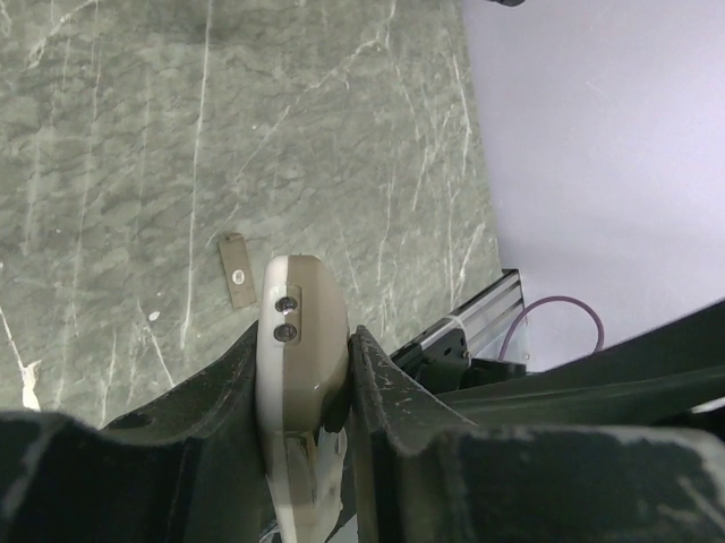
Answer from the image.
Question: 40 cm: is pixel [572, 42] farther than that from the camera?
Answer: Yes.

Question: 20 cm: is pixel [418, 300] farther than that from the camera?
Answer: Yes.

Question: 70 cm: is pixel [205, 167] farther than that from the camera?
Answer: No.

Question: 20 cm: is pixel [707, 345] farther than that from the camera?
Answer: No.

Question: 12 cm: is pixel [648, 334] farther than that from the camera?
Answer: Yes.

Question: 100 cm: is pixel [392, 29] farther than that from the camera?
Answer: No.

